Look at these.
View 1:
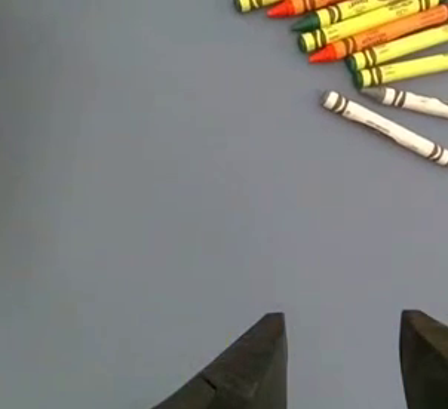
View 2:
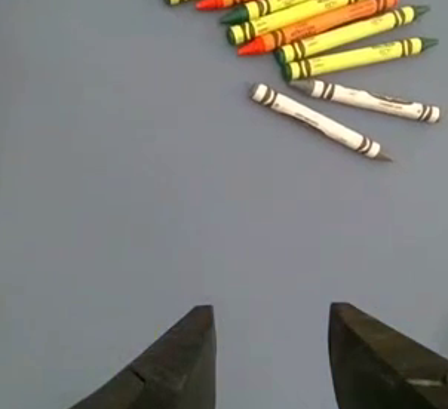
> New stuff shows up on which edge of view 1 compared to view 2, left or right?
left
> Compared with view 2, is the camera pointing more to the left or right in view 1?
left
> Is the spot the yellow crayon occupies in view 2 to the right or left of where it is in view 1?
left
